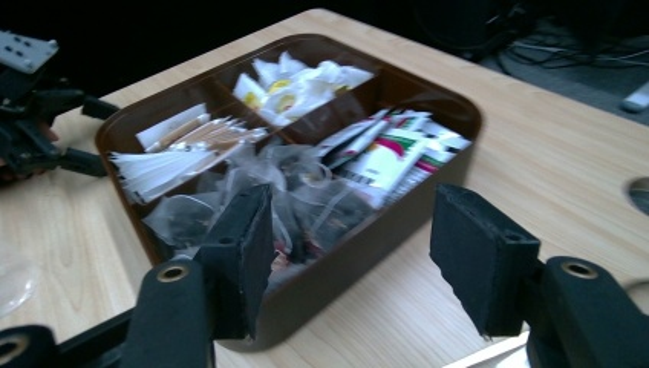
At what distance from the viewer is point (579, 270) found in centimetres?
6.4

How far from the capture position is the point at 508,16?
1613mm

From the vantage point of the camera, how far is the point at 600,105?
1.336 m

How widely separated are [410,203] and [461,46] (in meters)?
1.591

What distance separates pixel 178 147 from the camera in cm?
30.6

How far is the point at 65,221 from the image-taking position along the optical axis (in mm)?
308

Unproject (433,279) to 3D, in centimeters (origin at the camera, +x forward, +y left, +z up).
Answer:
(23.3, -7.8, -6.6)

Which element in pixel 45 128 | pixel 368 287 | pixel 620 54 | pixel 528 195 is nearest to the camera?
pixel 368 287

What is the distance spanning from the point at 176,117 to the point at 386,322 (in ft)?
0.859

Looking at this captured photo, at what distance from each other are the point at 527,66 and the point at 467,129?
1651mm

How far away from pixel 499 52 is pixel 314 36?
1648 millimetres

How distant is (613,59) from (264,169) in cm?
195.2

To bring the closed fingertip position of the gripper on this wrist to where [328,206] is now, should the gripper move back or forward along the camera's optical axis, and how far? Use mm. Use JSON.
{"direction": "forward", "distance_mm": 102}

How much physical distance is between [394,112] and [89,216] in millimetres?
301

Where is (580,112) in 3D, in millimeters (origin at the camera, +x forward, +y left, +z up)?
(334, -261, 73)

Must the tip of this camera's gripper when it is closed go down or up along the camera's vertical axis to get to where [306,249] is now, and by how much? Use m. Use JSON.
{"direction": "down", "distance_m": 0.034}

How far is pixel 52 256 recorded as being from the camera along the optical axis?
0.282 meters

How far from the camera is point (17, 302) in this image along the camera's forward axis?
0.255 m

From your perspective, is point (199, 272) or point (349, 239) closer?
point (199, 272)

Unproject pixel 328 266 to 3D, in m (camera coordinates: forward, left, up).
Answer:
(0.192, -0.003, -0.047)

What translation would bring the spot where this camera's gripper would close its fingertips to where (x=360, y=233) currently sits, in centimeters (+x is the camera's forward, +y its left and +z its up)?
(8.2, -1.3, -2.0)

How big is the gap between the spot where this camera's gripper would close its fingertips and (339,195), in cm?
10.4

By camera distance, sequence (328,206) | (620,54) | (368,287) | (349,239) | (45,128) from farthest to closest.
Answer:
1. (620,54)
2. (45,128)
3. (368,287)
4. (328,206)
5. (349,239)

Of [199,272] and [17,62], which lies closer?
[199,272]

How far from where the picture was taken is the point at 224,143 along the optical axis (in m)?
0.275

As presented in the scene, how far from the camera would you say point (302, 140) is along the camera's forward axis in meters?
0.304
